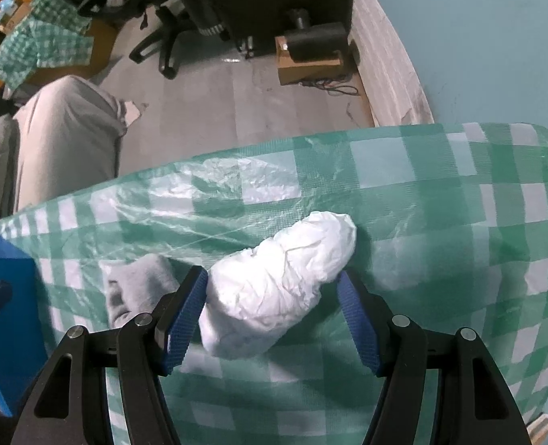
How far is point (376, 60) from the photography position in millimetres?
593

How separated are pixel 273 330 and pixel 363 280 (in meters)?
0.061

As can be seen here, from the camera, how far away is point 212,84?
37.45 inches

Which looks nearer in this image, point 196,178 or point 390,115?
point 196,178

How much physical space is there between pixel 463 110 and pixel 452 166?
0.922 ft

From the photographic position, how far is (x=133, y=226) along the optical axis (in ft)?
0.548

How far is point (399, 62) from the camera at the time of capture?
45.6 cm

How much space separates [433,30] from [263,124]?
2.342ft

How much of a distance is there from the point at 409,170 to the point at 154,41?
143.4 cm

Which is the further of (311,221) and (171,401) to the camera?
(171,401)

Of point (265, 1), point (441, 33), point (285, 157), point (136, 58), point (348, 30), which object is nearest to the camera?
point (285, 157)

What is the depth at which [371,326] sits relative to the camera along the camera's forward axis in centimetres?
7.4

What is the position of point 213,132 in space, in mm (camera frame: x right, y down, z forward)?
(-245, -363, 936)

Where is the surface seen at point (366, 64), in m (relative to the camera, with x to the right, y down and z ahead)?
(0.327, -0.552, 0.697)

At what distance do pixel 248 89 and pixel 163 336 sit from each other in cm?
103.5

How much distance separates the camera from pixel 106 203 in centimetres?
17.4

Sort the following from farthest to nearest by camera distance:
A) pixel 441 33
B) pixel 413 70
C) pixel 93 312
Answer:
1. pixel 413 70
2. pixel 441 33
3. pixel 93 312

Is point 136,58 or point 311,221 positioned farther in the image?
point 136,58

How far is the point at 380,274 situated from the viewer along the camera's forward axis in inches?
5.24

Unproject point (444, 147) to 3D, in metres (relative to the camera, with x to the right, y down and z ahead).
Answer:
(0.109, -0.047, 0.126)

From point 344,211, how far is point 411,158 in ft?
0.179

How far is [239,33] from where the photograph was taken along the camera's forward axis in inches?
29.77

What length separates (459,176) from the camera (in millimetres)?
123
